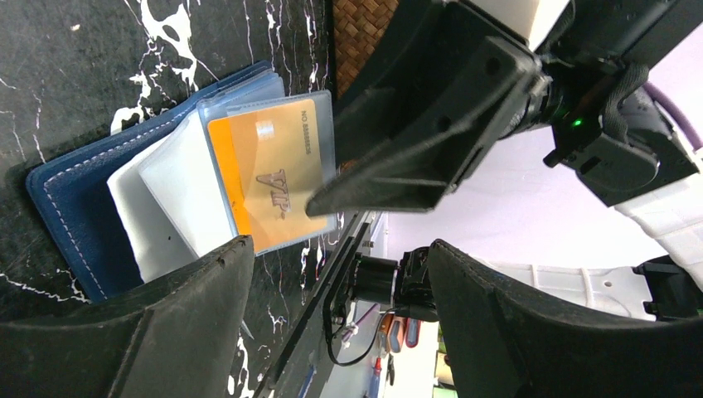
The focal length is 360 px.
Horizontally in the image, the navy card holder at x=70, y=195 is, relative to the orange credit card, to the left.
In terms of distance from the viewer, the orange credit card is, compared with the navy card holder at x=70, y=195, farther.
